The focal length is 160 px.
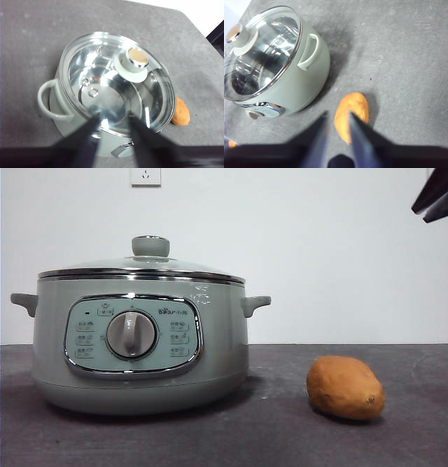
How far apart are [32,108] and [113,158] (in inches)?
8.33

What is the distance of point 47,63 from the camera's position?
43.2cm

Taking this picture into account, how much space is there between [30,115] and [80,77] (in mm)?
144

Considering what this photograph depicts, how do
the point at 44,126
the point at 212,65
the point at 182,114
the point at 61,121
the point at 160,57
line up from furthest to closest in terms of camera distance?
the point at 212,65 → the point at 160,57 → the point at 182,114 → the point at 44,126 → the point at 61,121

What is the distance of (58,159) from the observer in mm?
53

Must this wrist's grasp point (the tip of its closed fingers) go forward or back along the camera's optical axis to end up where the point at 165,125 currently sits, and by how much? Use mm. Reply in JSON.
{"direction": "forward", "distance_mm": 158}

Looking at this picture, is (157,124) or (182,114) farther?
(182,114)

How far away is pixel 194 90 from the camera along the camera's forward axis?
624 millimetres

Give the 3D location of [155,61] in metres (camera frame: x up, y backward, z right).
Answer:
(0.056, -0.386, 0.098)

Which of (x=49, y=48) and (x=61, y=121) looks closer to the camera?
(x=61, y=121)

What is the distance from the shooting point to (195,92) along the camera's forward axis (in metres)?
0.620

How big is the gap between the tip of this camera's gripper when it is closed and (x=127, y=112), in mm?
293

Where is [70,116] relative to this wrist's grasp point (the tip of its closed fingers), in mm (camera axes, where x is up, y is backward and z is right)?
(-24, -117, -70)

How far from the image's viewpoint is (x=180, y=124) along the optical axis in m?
0.466

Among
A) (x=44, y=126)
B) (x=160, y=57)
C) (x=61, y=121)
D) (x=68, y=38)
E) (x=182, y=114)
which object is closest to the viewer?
(x=61, y=121)

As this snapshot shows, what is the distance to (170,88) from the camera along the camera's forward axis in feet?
1.179

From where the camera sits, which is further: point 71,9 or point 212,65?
point 212,65

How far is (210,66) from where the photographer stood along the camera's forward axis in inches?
30.94

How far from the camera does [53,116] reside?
0.780 feet

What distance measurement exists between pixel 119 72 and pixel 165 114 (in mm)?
131

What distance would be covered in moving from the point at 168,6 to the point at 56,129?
975 millimetres

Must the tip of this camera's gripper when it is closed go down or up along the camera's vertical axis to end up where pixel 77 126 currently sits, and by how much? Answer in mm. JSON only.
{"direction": "down", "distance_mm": 44}

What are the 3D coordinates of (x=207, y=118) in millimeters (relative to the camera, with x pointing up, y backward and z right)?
(-122, -561, 325)

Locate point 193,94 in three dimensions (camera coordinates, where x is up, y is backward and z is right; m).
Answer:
(-0.041, -0.606, 0.300)

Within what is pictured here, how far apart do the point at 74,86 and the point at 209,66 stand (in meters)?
0.689

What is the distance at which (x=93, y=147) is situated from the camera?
99 mm

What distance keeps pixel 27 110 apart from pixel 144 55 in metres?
0.271
